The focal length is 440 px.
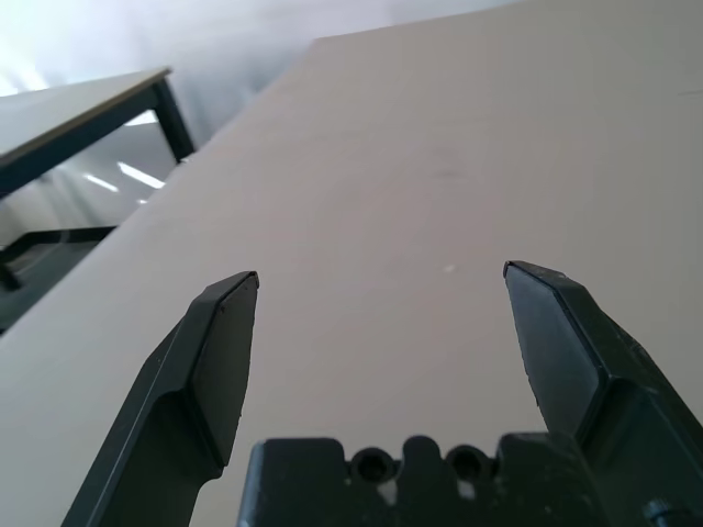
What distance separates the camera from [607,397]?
76mm

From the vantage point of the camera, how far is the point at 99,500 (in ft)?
0.20

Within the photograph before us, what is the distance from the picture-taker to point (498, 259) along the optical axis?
251mm

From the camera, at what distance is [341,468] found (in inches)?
2.44

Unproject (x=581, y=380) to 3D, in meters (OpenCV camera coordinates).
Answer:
(0.044, 0.022, 0.082)

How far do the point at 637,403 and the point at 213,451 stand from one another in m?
0.08

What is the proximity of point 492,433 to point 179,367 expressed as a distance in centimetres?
12.8

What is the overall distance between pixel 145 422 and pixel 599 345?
0.08m

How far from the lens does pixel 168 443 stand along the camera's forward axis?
7.7 centimetres

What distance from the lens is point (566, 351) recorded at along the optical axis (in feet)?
0.29

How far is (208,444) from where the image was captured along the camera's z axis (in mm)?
86

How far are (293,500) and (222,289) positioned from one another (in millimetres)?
60

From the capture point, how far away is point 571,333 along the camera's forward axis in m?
0.09

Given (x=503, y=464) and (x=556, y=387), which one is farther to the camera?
(x=556, y=387)

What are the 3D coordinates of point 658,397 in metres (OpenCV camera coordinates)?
(0.050, 0.021, 0.070)

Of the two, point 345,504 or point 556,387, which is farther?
point 556,387

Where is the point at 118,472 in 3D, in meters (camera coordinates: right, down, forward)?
(-0.035, 0.031, 0.064)

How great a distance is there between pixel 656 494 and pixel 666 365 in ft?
0.46

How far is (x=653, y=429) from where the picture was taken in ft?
0.23

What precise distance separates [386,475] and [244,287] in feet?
0.21
